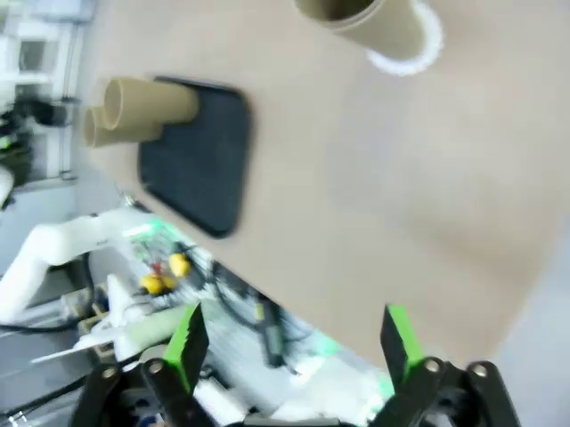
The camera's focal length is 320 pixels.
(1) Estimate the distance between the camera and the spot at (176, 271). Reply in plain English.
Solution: I'd say 90.7 cm.
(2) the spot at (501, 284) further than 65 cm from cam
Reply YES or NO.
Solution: NO.
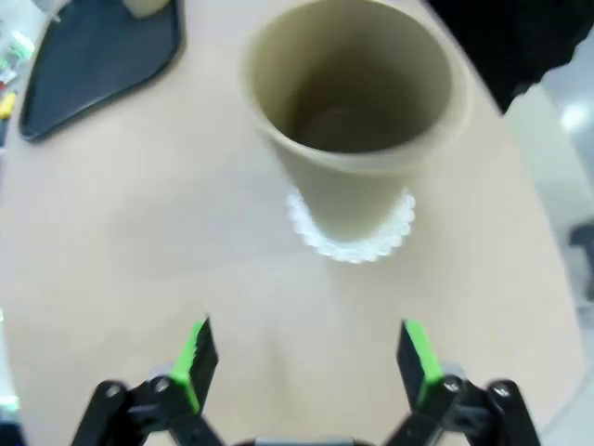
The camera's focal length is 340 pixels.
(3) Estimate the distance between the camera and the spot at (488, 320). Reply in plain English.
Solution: I'd say 23.3 cm.
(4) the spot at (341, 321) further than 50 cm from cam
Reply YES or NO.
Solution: NO.
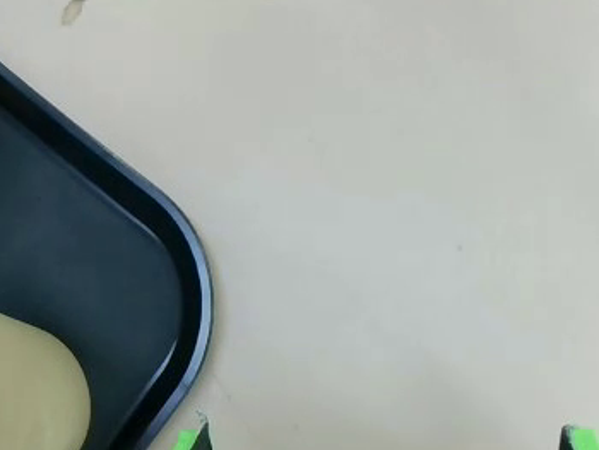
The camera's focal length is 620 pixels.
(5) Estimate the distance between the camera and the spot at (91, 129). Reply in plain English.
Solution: I'd say 26.8 cm.
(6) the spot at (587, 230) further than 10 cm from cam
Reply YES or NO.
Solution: YES.
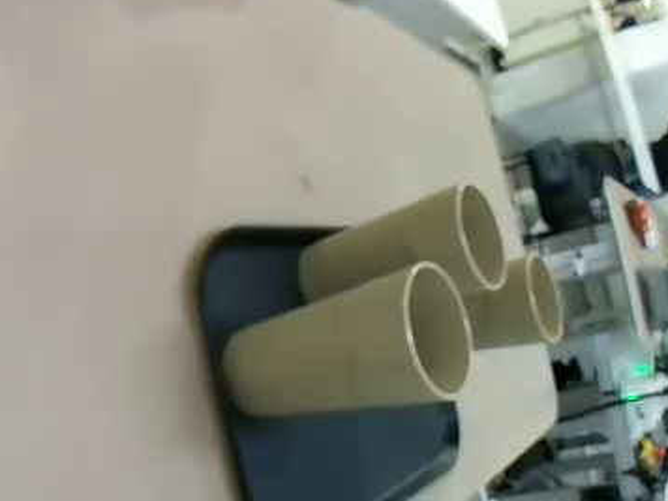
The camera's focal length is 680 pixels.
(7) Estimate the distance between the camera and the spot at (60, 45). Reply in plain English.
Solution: I'd say 42.7 cm.
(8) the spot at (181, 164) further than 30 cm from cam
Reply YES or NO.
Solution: YES.
